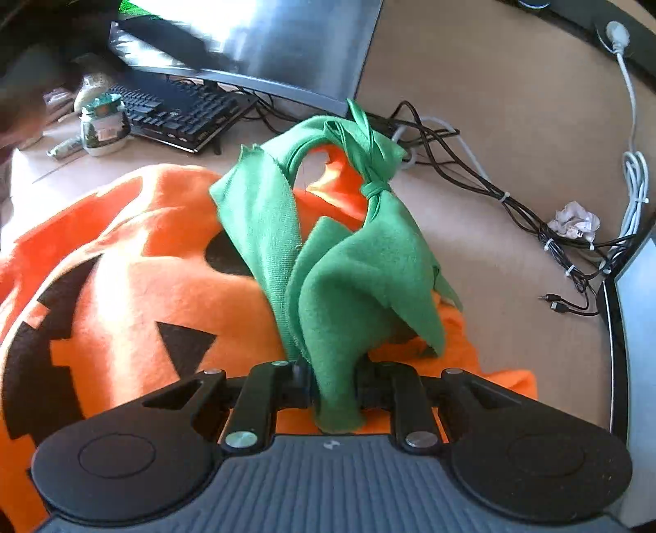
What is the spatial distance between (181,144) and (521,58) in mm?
446

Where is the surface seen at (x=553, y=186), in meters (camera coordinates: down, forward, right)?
(-0.116, 0.329, 0.311)

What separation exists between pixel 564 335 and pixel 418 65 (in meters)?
0.387

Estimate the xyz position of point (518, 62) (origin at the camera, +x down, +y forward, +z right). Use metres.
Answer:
(-0.270, 0.270, 0.245)

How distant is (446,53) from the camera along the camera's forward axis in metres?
0.318

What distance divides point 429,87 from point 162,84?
0.416 m

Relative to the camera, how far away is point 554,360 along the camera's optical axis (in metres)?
0.197

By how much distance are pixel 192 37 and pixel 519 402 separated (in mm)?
482

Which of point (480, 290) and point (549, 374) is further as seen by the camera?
point (480, 290)

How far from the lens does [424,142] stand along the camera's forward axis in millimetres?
362

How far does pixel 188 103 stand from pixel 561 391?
524 millimetres

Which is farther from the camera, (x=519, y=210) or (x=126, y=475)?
(x=519, y=210)

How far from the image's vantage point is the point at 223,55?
0.286 meters

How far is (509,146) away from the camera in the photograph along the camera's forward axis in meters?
0.341

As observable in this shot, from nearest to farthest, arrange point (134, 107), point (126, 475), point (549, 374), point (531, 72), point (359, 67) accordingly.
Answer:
point (126, 475) < point (549, 374) < point (359, 67) < point (531, 72) < point (134, 107)

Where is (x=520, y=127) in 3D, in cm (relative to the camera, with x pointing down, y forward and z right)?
(-19.1, 31.8, 25.5)

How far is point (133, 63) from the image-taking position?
1.189ft

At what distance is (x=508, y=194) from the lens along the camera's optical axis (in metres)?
0.351

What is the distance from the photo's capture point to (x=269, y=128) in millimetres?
406

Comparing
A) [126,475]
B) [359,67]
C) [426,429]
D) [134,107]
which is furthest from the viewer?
[134,107]

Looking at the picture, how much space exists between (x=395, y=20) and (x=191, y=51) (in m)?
0.292

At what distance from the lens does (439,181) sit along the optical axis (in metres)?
0.380

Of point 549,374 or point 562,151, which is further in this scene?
point 562,151
